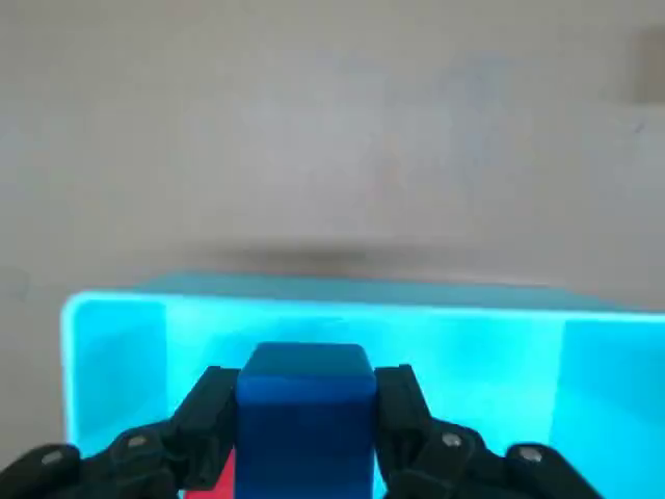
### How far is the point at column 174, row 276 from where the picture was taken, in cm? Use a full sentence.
The point at column 174, row 276 sits 27.8 cm from the camera.

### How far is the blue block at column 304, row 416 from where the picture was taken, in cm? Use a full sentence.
The blue block at column 304, row 416 sits 12.1 cm from the camera.

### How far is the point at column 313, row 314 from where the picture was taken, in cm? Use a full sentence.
The point at column 313, row 314 sits 29.4 cm from the camera.

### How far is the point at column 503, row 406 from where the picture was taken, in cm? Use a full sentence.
The point at column 503, row 406 sits 30.9 cm from the camera.

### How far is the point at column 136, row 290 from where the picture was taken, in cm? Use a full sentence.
The point at column 136, row 290 sits 20.5 cm from the camera.

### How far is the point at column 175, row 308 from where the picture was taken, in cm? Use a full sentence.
The point at column 175, row 308 sits 29.2 cm from the camera.

